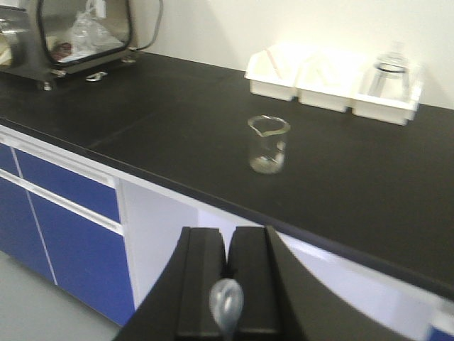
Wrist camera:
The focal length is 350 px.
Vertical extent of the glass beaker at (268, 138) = 4.0 inches
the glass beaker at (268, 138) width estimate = 2.7 inches
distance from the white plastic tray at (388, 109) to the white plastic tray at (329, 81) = 11.7 inches
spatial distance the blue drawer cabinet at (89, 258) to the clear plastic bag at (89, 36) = 29.7 inches
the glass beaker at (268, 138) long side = 4.7 inches
